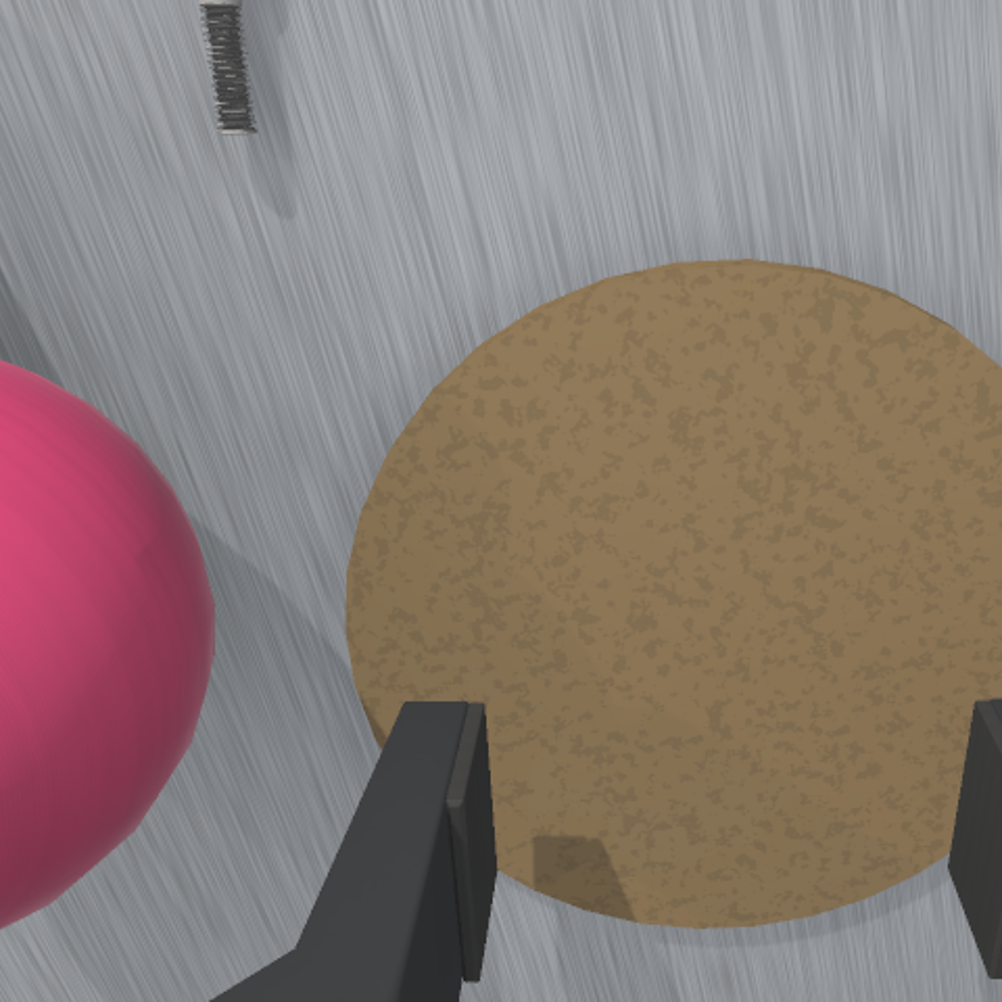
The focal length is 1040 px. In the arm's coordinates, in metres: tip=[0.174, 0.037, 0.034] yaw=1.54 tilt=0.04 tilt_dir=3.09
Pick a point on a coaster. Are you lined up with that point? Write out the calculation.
Coaster: at (723, 585)
Where the gripper would land: (714, 700)
Gap right in the image: about 0.001 m
Gap up in the image: about 0.015 m
Image right, in the arm's axes = (cos(yaw), sin(yaw)) = (cos(1.54), sin(1.54)) = (0.031, 1.000)
Image up, in the arm's axes = (-sin(yaw), cos(yaw)) = (-1.000, 0.031)
Move = gap right * image right + gap up * image up = 0.001 * (0.031, 1.000) + 0.015 * (-1.000, 0.031) = (-0.015, 0.001) m
Goal = tip + move = (0.174, 0.037) + (-0.015, 0.001) = (0.159, 0.038) m
Distance to move = sqrt((-0.015)^2 + 0.001^2) = 0.015 m
Lined up (within 0.02 m)? 0.015 < 0.02, so yes
